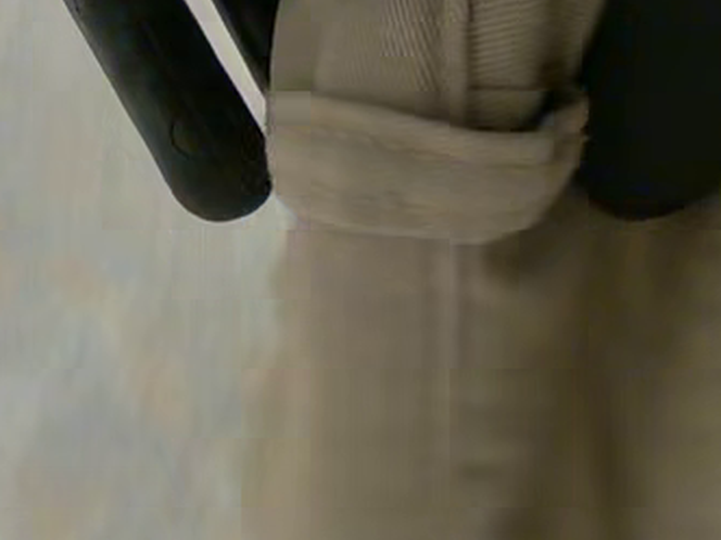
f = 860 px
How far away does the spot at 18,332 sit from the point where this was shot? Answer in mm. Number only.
524
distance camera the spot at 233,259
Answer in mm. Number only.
527
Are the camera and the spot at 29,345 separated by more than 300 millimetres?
yes
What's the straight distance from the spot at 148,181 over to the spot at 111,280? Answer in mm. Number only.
63
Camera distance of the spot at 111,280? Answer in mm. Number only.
526
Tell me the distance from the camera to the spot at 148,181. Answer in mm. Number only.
529
